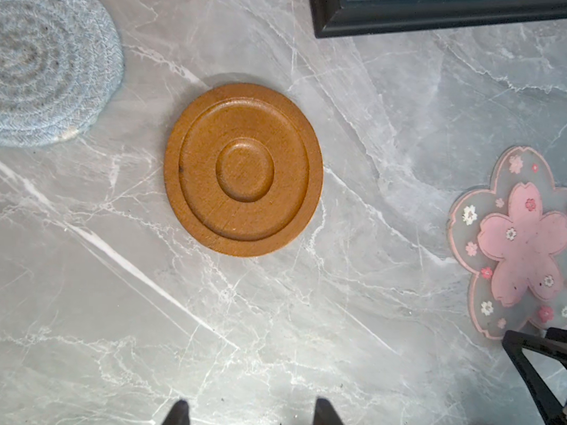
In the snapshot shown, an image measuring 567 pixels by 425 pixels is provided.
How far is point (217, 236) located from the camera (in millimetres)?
229

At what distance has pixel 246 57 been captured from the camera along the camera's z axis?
0.250m

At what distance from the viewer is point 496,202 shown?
31.7 cm

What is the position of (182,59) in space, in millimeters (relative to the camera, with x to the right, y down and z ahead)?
(-70, -96, 235)

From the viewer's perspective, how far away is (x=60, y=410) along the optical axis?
20.5 cm

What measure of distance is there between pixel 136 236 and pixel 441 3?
261mm

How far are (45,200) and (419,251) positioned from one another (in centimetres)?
26.9

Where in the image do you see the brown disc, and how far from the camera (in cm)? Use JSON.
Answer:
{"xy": [243, 170], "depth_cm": 24.3}

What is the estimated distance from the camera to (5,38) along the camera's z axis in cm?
19.5

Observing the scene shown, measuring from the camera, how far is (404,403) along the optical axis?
28.4 cm

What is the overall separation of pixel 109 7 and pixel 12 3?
5.4 centimetres

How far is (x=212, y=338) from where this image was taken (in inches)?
9.31

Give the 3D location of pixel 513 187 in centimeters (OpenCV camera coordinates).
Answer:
(19.4, -2.0, 32.3)

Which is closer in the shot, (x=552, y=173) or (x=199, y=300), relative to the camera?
(x=199, y=300)

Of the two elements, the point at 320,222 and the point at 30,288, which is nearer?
the point at 30,288

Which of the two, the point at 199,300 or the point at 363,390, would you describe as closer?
the point at 199,300

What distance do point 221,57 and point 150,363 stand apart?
19.9cm

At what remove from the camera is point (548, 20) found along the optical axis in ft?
1.121
